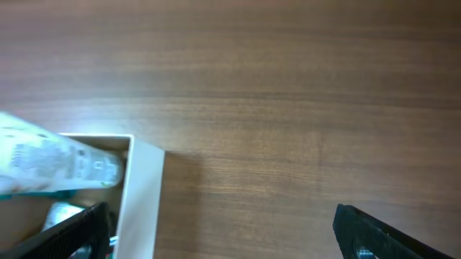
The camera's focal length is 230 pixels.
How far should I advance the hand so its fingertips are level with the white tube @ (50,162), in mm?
120 mm forward.
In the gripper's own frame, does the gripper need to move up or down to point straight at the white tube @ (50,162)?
You'd move down.
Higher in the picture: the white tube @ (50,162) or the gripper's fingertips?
The white tube @ (50,162) is higher in the picture.
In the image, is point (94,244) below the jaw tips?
Yes.
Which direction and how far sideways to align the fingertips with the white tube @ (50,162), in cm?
I'd say 17.6 cm left.
